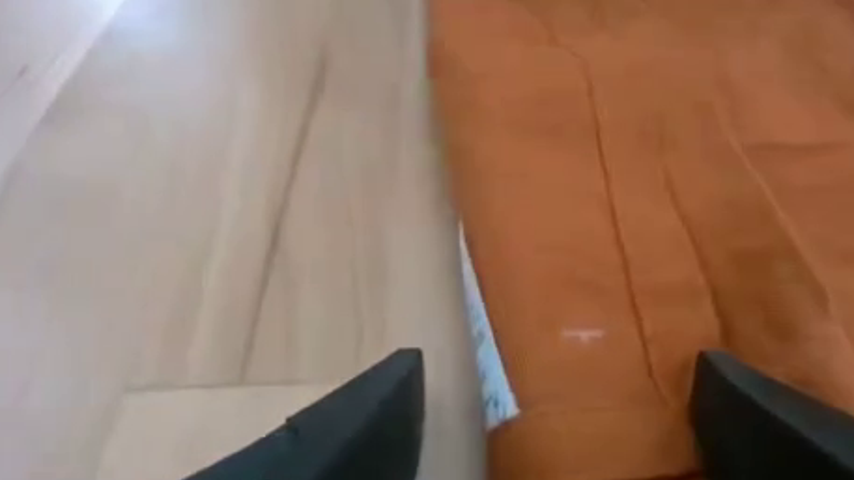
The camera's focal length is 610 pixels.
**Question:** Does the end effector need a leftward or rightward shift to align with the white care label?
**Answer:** Left, judging by the image.

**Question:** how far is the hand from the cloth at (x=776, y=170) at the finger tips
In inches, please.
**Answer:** About 3.1 inches.

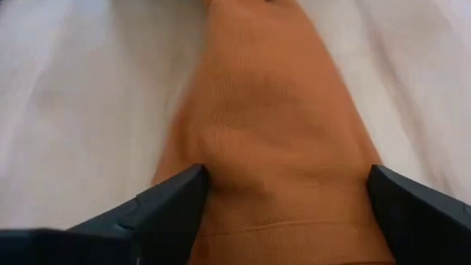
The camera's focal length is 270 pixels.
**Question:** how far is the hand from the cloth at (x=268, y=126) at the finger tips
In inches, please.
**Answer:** About 0.8 inches.

